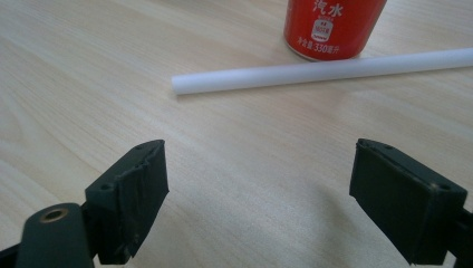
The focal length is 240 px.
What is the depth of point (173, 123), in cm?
14.0
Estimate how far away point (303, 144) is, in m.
0.131
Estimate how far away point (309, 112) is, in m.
0.143
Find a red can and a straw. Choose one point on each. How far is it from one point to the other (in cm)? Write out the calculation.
Red can: pixel (329, 26), depth ≈ 13.9 cm
Straw: pixel (260, 76), depth ≈ 15.3 cm
Gap across the image ≈ 4.6 cm
Depth gap = 15.3 - 13.9 = 1.4 cm
Straight-line distance = √(gap across the image² + depth gap²) = √(4.6² + 1.4²) = 4.8 cm
